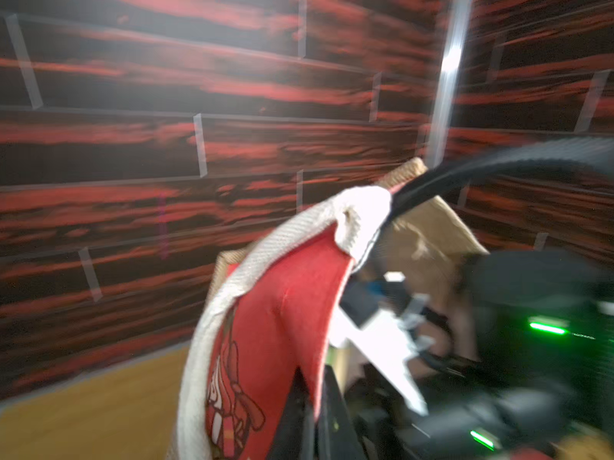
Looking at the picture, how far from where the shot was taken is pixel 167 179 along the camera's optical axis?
509 millimetres

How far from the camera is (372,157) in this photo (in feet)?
2.400

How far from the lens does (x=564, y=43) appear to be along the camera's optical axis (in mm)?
579

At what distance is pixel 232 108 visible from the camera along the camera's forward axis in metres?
0.521

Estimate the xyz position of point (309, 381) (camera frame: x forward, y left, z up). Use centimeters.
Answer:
(7.5, -0.1, -4.2)

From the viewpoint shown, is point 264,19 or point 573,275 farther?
point 264,19

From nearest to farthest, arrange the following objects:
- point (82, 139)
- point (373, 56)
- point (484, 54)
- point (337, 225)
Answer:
point (337, 225), point (82, 139), point (373, 56), point (484, 54)

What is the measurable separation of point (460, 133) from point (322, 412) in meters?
0.927

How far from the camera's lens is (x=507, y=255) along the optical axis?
0.548 ft

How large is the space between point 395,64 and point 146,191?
2.137 feet

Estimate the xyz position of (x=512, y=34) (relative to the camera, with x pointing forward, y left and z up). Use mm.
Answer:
(656, -524, 468)

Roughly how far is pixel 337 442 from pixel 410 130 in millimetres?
834

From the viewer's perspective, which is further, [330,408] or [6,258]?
[6,258]

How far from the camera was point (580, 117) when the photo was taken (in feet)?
1.866

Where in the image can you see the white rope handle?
[271, 251]

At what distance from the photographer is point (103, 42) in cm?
40.5

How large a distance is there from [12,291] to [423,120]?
3.310 ft

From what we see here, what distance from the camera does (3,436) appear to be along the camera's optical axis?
1.424ft
